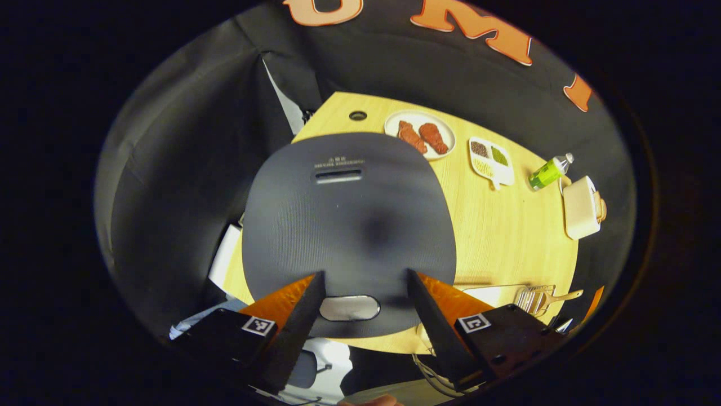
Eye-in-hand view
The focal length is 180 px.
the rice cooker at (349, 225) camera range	16.6 centimeters
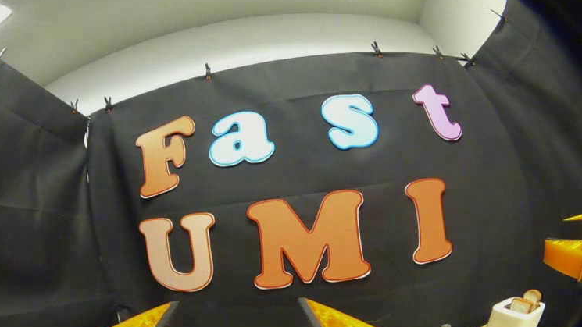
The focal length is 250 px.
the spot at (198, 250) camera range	73.7 centimeters
